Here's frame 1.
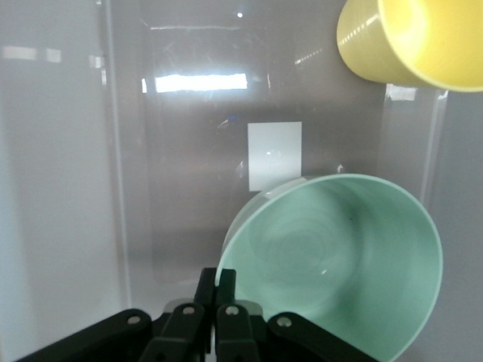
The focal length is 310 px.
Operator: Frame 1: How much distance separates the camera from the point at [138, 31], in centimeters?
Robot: 19.4 centimeters
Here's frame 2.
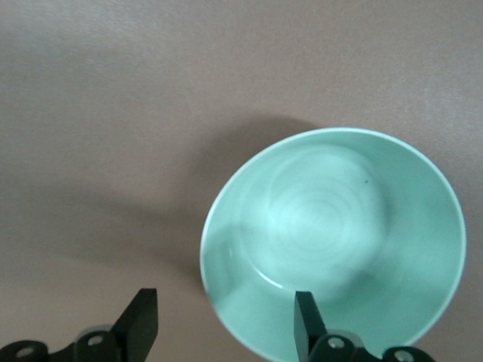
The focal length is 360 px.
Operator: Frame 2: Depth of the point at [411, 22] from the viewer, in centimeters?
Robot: 17.9 centimeters
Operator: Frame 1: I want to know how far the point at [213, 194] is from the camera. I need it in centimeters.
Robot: 21.8 centimeters
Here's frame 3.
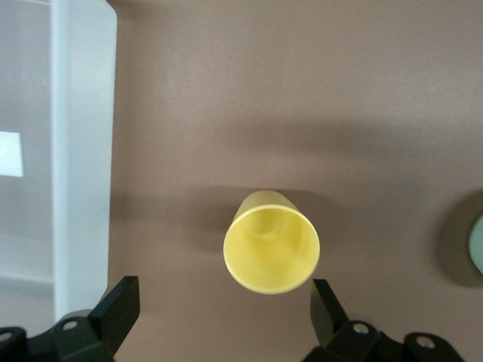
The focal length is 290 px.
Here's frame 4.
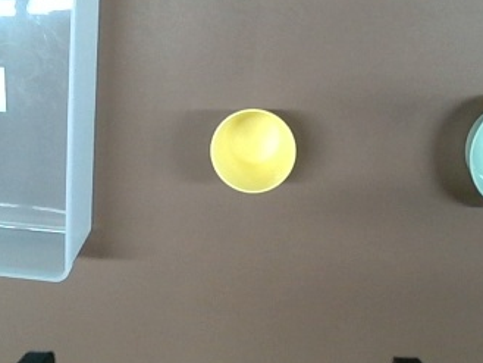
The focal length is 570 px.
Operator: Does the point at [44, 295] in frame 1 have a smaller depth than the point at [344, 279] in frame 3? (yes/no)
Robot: yes
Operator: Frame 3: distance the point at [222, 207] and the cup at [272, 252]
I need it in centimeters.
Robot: 7.0 centimeters
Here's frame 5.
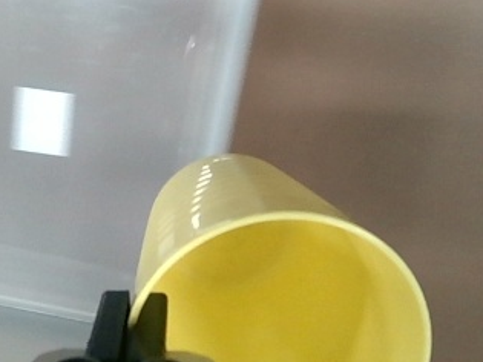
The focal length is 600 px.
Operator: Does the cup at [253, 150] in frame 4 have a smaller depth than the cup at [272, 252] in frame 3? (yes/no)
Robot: no
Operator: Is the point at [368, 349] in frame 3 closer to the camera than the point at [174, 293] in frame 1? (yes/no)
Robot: yes
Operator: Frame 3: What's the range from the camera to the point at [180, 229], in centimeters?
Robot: 31.7 centimeters
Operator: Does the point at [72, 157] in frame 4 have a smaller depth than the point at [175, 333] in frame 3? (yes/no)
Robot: no
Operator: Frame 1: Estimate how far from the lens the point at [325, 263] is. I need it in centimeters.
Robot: 21.3 centimeters
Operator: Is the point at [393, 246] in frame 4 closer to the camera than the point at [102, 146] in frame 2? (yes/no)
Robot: no
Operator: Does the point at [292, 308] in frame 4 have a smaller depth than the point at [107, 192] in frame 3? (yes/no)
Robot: no
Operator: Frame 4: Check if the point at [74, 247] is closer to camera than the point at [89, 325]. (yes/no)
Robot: yes
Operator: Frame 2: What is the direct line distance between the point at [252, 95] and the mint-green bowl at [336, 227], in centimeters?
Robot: 8.8 centimeters
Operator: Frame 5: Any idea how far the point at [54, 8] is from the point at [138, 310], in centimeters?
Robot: 29.1 centimeters
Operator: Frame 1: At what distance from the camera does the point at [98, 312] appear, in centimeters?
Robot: 23.0 centimeters
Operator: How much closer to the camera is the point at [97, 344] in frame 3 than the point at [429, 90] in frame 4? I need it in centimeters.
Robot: 49.3 centimeters
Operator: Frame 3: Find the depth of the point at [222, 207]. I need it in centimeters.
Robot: 31.0 centimeters
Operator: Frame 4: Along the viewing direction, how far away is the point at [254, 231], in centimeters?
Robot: 61.9 centimeters
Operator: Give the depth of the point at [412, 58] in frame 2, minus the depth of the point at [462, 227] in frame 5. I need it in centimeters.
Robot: -26.3 centimeters
